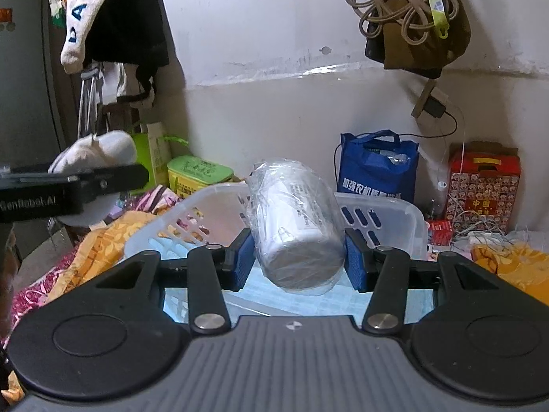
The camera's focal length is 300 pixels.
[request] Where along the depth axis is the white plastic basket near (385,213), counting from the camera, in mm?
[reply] about 312 millimetres
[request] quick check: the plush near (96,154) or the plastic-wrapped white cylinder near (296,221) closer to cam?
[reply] the plastic-wrapped white cylinder
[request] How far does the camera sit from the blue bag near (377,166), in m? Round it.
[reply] about 0.85 metres
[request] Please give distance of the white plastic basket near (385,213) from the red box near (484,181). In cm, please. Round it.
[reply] about 73 centimetres
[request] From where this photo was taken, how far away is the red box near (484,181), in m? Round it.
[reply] about 0.83 metres
